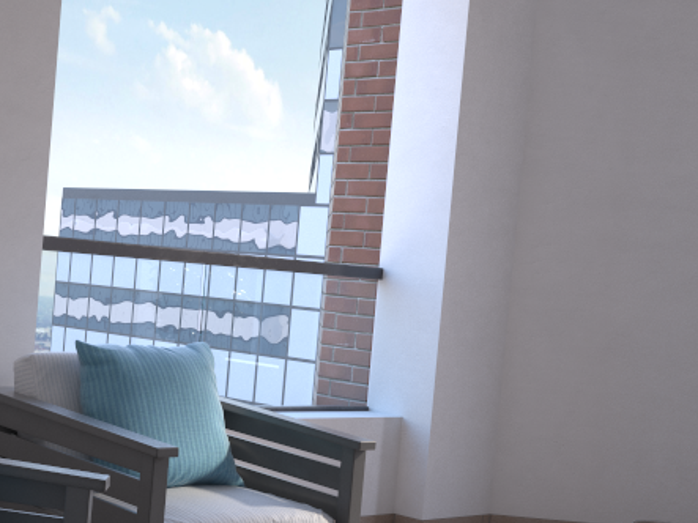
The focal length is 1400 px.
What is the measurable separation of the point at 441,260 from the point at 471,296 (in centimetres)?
23

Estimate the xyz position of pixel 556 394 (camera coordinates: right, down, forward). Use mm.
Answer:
(877, 567, 5992)

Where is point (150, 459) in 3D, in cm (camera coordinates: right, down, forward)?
(-48, 48, 337)

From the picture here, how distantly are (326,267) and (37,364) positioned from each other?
1963mm

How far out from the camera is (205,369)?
4048mm

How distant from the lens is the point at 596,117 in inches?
237

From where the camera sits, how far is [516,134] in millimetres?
5953

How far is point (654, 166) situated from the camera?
602 cm

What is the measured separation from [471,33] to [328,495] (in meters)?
2.39

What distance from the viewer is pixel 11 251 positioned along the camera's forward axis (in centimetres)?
414

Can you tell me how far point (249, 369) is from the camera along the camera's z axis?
5.37 metres

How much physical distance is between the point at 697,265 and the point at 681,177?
14.8 inches

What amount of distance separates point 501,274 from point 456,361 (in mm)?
449

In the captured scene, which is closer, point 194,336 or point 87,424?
point 87,424

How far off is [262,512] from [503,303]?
8.08 ft

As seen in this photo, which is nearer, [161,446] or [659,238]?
[161,446]

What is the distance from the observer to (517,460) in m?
5.98

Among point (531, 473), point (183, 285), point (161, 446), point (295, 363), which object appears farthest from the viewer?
point (531, 473)

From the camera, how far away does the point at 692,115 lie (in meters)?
6.03

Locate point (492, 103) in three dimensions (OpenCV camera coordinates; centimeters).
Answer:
(58, -64, 582)

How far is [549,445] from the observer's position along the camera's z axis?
19.6 feet

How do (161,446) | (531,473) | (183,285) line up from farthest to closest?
(531,473), (183,285), (161,446)
